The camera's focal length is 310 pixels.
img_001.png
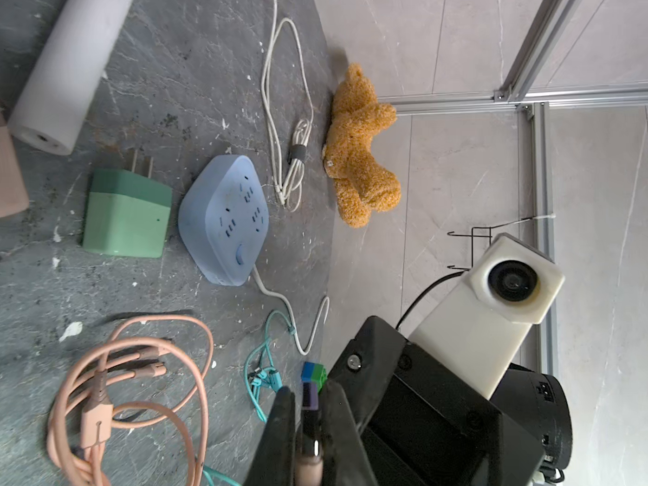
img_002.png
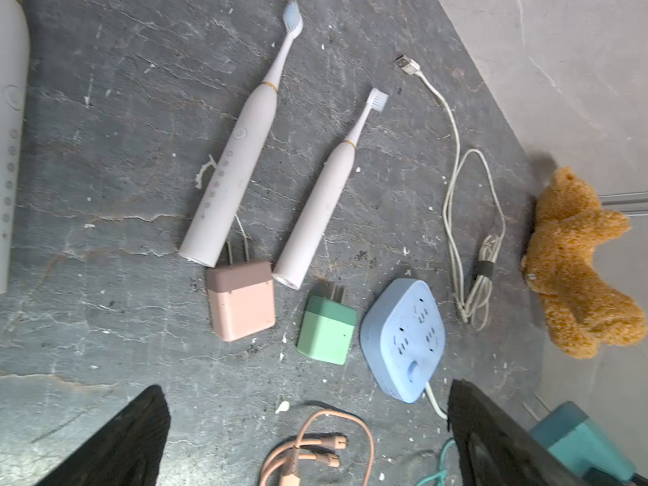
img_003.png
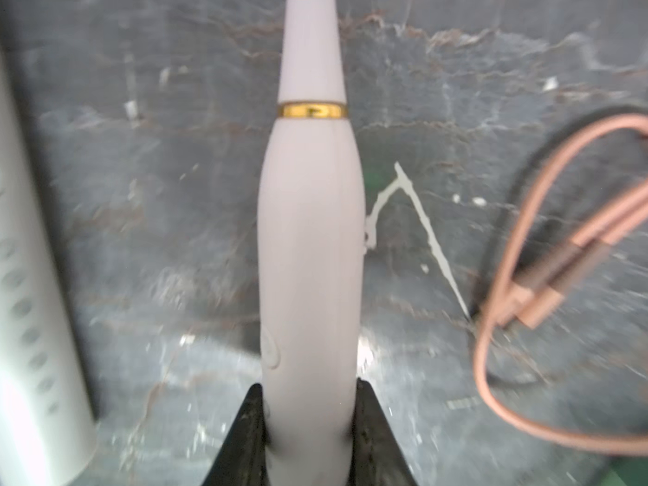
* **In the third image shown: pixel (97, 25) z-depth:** 7.7 cm
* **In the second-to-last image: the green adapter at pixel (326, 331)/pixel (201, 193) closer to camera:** pixel (201, 193)
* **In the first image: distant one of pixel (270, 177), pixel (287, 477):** pixel (270, 177)
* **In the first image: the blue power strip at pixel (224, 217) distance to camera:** 25.9 cm
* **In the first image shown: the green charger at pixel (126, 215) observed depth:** 17.1 cm
